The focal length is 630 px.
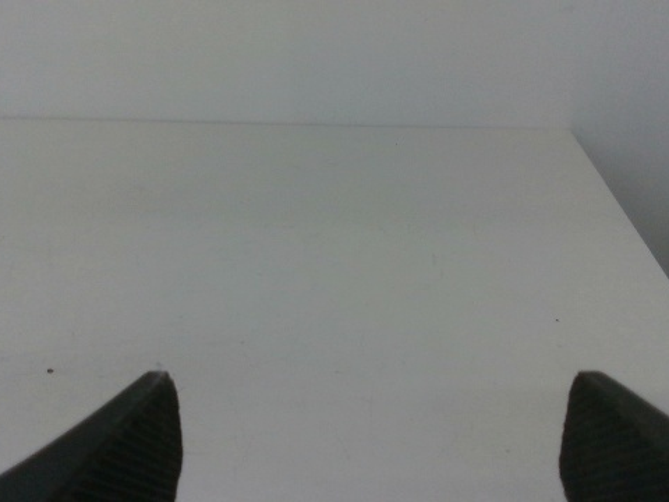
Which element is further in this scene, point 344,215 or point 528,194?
point 528,194

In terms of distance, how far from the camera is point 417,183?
0.535 metres

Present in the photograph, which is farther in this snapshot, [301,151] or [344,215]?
[301,151]

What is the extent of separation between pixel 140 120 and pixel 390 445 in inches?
17.80

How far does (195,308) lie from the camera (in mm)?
390

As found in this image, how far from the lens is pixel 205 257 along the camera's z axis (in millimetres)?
436

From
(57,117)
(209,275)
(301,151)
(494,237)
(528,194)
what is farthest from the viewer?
(57,117)

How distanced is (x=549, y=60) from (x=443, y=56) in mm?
99

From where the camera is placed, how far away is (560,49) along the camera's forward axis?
585mm

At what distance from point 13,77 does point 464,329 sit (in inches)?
19.99

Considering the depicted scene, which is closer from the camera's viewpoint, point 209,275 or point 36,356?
point 36,356

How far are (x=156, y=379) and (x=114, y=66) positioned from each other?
0.567m

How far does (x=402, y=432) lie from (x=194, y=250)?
0.204 metres

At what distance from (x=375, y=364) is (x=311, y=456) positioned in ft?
0.229

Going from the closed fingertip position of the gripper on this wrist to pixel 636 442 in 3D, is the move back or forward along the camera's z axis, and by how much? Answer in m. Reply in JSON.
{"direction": "back", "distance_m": 0.027}

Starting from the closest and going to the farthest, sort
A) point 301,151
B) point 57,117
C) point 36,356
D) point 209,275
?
1. point 36,356
2. point 209,275
3. point 301,151
4. point 57,117

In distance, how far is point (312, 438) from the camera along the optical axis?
0.313 meters

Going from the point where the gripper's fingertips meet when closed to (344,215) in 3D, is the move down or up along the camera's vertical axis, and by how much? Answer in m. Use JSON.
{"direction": "up", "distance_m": 0.059}

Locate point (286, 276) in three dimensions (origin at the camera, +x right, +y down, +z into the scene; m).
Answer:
(-0.032, 0.017, 0.420)

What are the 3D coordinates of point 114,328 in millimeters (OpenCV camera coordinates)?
(-129, 46, 374)

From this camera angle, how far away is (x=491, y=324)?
386 millimetres

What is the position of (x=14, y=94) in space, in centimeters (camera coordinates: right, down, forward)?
(-31.7, -15.5, 63.1)

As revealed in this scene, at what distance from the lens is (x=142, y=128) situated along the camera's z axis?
615 millimetres

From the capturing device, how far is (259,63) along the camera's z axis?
0.603 meters

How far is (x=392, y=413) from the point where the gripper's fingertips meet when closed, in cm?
21.8

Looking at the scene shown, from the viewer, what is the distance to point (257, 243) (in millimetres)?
452

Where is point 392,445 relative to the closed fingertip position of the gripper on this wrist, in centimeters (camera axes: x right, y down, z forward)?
(2.1, 6.5, 19.4)
